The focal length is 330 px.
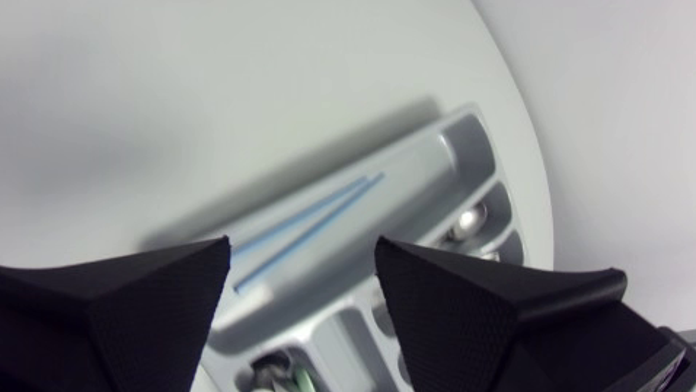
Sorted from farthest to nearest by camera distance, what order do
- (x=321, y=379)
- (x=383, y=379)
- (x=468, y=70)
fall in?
(x=468, y=70), (x=383, y=379), (x=321, y=379)

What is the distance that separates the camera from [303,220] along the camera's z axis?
272 millimetres

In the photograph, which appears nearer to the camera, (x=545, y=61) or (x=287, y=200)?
(x=287, y=200)

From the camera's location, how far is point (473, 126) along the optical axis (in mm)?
353

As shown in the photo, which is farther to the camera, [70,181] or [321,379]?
[321,379]

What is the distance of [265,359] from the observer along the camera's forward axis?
8.90 inches

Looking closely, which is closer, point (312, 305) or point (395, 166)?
point (312, 305)

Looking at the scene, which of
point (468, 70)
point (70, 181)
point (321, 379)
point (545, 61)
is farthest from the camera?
point (545, 61)

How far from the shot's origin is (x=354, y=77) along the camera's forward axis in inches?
12.90

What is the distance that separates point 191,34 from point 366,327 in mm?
281

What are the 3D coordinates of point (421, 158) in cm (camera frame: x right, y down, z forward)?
(8.3, -4.1, 36.4)

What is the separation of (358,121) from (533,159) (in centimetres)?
41.1

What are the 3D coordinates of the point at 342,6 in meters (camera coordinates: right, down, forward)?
(-0.001, -0.216, 0.337)

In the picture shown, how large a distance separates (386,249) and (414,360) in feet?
0.126

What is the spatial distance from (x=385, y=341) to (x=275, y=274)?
10.4 centimetres

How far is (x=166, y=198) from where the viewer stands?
0.213 meters

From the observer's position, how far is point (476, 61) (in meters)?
0.487

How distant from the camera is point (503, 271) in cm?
6.7

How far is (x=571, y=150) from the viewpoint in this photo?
0.562m

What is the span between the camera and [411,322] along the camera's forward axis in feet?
0.304

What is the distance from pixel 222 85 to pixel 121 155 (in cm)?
10.1

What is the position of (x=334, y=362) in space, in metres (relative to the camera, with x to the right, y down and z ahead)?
(-0.008, 0.145, 0.263)

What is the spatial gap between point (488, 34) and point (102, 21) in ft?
2.021
